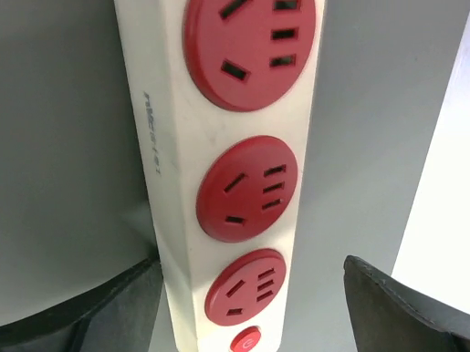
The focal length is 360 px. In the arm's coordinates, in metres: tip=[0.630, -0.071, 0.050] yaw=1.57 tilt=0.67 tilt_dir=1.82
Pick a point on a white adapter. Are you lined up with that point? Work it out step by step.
White adapter: pixel (222, 67)
Going straight down, the gripper lands at: (250, 261)
Offset right in the image ≈ -0.015 m
Offset up in the image ≈ 0.086 m
Image right, in the arm's axes = (cos(yaw), sin(yaw)) = (cos(1.57), sin(1.57)) = (0.001, 1.000)
Image up, in the arm's axes = (-sin(yaw), cos(yaw)) = (-1.000, 0.001)
Move = offset right × image right + offset up × image up = -0.015 × (0.001, 1.000) + 0.086 × (-1.000, 0.001) = (-0.086, -0.015) m
Target = tip + move = (0.630, -0.071) + (-0.086, -0.015) = (0.544, -0.086) m
Length of the move = √((-0.086)² + (-0.015)²) = 0.087 m
Lined up (within 0.02 m)? 0.087 ≥ 0.02, so no
